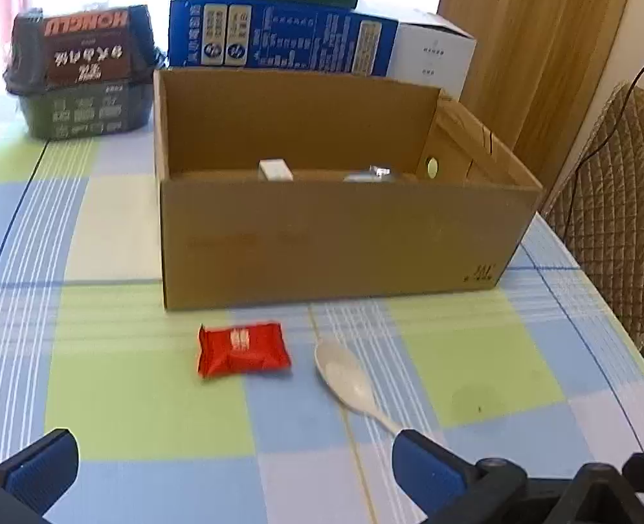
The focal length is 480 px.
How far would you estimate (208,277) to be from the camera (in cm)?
36.8

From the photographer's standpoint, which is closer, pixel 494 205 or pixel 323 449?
pixel 323 449

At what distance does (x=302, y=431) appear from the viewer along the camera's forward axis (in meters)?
0.326

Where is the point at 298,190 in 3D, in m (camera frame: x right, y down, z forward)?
(-0.016, -0.050, 0.332)

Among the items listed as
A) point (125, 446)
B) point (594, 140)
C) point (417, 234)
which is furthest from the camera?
point (594, 140)

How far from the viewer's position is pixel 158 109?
14.95 inches

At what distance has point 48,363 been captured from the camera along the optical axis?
1.046 feet

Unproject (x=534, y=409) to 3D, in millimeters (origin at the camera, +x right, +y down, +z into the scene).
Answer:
(193, 123, 385)

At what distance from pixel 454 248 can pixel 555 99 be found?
0.778 m

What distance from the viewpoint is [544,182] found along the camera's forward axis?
1143 mm

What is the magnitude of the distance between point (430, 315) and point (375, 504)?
0.200 meters

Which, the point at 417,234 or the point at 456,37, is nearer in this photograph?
the point at 417,234

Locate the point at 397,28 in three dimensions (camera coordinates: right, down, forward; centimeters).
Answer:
(10.6, -29.9, 56.7)

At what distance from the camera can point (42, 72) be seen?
46.2 cm

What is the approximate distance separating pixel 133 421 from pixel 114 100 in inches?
16.13

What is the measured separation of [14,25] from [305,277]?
452 mm

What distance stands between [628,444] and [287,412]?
334 mm

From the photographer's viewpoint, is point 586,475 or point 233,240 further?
point 233,240

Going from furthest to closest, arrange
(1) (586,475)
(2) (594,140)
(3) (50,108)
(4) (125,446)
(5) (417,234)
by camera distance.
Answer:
(2) (594,140)
(3) (50,108)
(5) (417,234)
(4) (125,446)
(1) (586,475)

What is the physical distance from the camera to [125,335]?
1.167 ft

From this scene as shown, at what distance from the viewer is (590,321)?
1.629ft

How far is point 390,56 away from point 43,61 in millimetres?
433

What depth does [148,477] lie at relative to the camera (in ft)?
0.896
